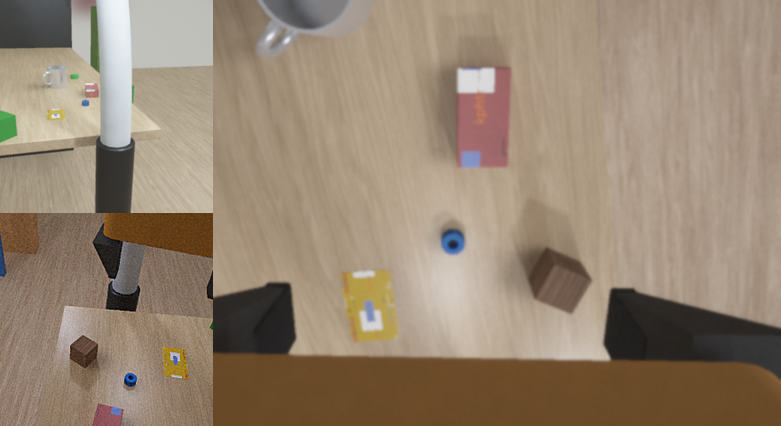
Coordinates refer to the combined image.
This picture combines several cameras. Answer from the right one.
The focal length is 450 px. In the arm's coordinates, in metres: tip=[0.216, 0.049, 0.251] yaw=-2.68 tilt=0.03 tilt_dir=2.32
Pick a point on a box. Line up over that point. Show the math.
Box: at (483, 116)
Going straight down, the gripper lands at: (449, 135)
Gap right in the image ~ 0.029 m
Gap up in the image ~ 0.022 m
Image right, in the arm's axes = (cos(yaw), sin(yaw)) = (cos(-2.68), sin(-2.68)) = (-0.895, -0.445)
Image up, in the arm's axes = (-sin(yaw), cos(yaw)) = (0.445, -0.895)
Move = gap right * image right + gap up * image up = 0.029 * (-0.895, -0.445) + 0.022 * (0.445, -0.895) = (-0.016, -0.033) m
Target = tip + move = (0.216, 0.049) + (-0.016, -0.033) = (0.200, 0.016) m
Length of the move = sqrt((-0.016)**2 + (-0.033)**2) = 0.037 m
Lined up before moving (within 0.02 m)? 0.037 >= 0.02, so no
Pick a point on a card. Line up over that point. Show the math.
Card: at (369, 305)
Going straight down, the gripper lands at: (449, 135)
Gap right in the image ~ -0.085 m
Gap up in the image ~ -0.184 m
Image right, in the arm's axes = (cos(yaw), sin(yaw)) = (cos(-2.68), sin(-2.68)) = (-0.895, -0.445)
Image up, in the arm's axes = (-sin(yaw), cos(yaw)) = (0.445, -0.895)
Move = gap right * image right + gap up * image up = -0.085 * (-0.895, -0.445) + (-0.184) * (0.445, -0.895) = (-0.006, 0.203) m
Target = tip + move = (0.216, 0.049) + (-0.006, 0.203) = (0.210, 0.252) m
Length of the move = sqrt((-0.006)**2 + 0.203**2) = 0.203 m
Lined up before moving (within 0.02 m)? 0.203 >= 0.02, so no
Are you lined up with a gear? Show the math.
Gear: at (453, 246)
Going straight down, the gripper lands at: (449, 135)
Gap right in the image ~ 0.005 m
Gap up in the image ~ -0.112 m
Image right, in the arm's axes = (cos(yaw), sin(yaw)) = (cos(-2.68), sin(-2.68)) = (-0.895, -0.445)
Image up, in the arm's axes = (-sin(yaw), cos(yaw)) = (0.445, -0.895)
Move = gap right * image right + gap up * image up = 0.005 * (-0.895, -0.445) + (-0.112) * (0.445, -0.895) = (-0.054, 0.098) m
Target = tip + move = (0.216, 0.049) + (-0.054, 0.098) = (0.162, 0.147) m
Length of the move = sqrt((-0.054)**2 + 0.098**2) = 0.112 m
Lined up (within 0.02 m)? 0.112 >= 0.02, so no
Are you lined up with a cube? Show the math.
Cube: at (559, 280)
Going straight down, the gripper lands at: (449, 135)
Gap right in the image ~ 0.105 m
Gap up in the image ~ -0.132 m
Image right, in the arm's axes = (cos(yaw), sin(yaw)) = (cos(-2.68), sin(-2.68)) = (-0.895, -0.445)
Image up, in the arm's axes = (-sin(yaw), cos(yaw)) = (0.445, -0.895)
Move = gap right * image right + gap up * image up = 0.105 * (-0.895, -0.445) + (-0.132) * (0.445, -0.895) = (-0.153, 0.071) m
Target = tip + move = (0.216, 0.049) + (-0.153, 0.071) = (0.063, 0.120) m
Length of the move = sqrt((-0.153)**2 + 0.071**2) = 0.169 m
Lined up (within 0.02 m)? 0.169 >= 0.02, so no
